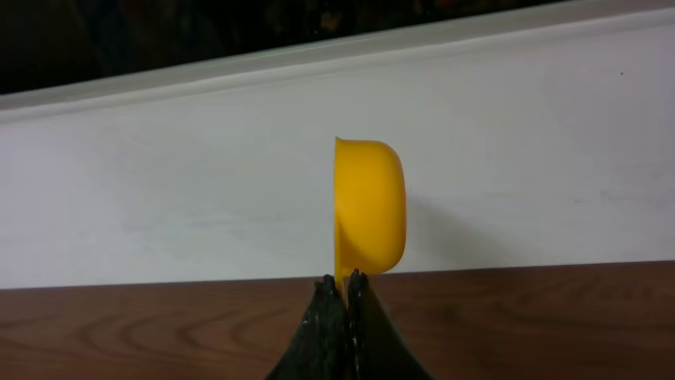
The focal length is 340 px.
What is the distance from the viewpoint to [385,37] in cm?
39.9

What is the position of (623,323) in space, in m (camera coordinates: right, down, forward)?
(0.396, 0.185, 0.464)

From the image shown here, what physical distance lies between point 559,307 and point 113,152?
687 mm

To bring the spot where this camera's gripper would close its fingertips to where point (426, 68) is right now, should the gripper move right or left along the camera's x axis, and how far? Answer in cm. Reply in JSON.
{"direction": "right", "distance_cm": 10.6}

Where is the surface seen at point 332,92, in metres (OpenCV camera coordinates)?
(-0.002, -0.116, 0.415)

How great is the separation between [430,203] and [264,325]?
1.068ft

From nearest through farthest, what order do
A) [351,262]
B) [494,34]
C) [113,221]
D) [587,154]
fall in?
1. [351,262]
2. [494,34]
3. [587,154]
4. [113,221]

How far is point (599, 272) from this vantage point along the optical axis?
0.531 metres

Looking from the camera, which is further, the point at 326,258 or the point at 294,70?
the point at 326,258

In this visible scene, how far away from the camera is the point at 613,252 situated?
52.7 centimetres

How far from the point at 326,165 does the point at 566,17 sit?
1.043ft

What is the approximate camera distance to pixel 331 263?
0.587 m

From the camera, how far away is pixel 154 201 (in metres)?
0.536

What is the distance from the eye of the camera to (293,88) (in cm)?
41.7

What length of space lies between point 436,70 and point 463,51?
0.112ft

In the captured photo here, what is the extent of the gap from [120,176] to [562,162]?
626mm

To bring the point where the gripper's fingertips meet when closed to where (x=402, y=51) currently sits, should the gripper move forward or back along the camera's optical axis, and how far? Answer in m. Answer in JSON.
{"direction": "forward", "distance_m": 0.287}

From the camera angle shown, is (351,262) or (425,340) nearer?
(351,262)

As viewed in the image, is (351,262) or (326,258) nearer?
(351,262)

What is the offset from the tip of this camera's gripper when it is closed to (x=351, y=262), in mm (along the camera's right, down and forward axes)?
(5, -13, 6)

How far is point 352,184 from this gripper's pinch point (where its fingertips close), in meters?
0.037

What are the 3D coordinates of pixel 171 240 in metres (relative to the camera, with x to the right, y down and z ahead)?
(-0.279, 0.089, 0.584)

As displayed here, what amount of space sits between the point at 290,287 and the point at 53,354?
40.8cm

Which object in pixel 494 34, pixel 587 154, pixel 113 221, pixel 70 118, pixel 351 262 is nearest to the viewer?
pixel 351 262

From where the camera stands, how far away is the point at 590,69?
14.79 inches

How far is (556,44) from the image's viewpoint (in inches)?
14.37

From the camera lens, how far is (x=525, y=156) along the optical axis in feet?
1.456
